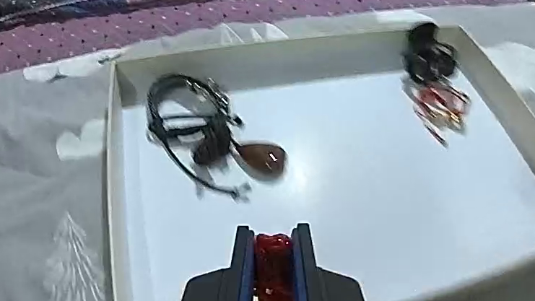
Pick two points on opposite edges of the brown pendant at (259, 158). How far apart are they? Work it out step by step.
Physical span ≈ 3.5 cm
Opposite edges: (238, 155), (286, 162)
Apparent span = √((286 − 238)² + (162 − 155)²) = 49 px
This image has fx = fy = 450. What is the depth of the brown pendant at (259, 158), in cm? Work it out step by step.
Distance = focal length × physical span ÷ apparent span = 450 × 3.5 ÷ 49 = 32.1 cm
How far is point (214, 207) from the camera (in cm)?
29.9
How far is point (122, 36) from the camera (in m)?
0.904
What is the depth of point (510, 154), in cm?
34.0
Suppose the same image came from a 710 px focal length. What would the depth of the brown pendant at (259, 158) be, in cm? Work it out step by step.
Distance = focal length × physical span ÷ apparent span = 710 × 3.5 ÷ 49 = 50.7 cm
